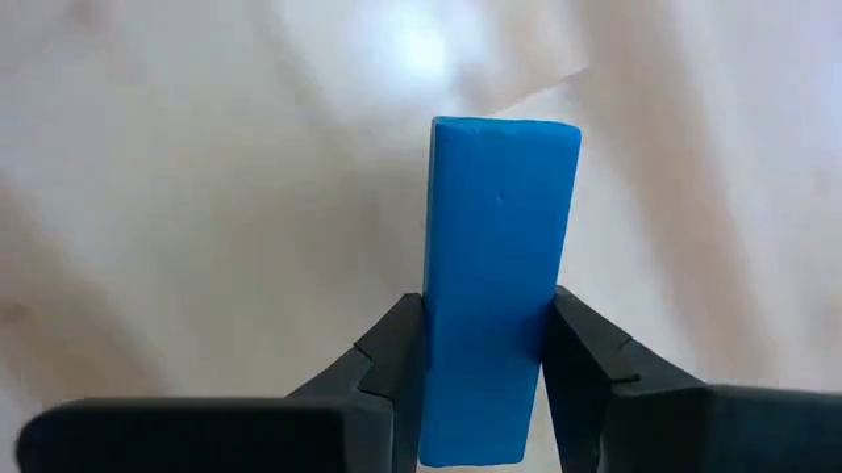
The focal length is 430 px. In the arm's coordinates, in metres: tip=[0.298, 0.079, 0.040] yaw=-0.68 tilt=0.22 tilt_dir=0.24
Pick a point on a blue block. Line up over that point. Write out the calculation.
Blue block: at (500, 281)
Going straight down, the gripper lands at: (466, 311)
Gap right in the picture ~ 0.003 m
Gap up in the picture ~ 0.013 m
Picture right, in the arm's axes = (cos(yaw), sin(yaw)) = (cos(-0.68), sin(-0.68)) = (0.778, -0.629)
Picture up, in the arm's axes = (-sin(yaw), cos(yaw)) = (0.629, 0.778)
Move = gap right * picture right + gap up * picture up = 0.003 * (0.778, -0.629) + 0.013 * (0.629, 0.778) = (0.011, 0.008) m
Goal = tip + move = (0.298, 0.079) + (0.011, 0.008) = (0.309, 0.087) m
Distance to move = sqrt(0.011**2 + 0.008**2) = 0.014 m
Lined up already (within 0.02 m)? 0.014 < 0.02, so yes
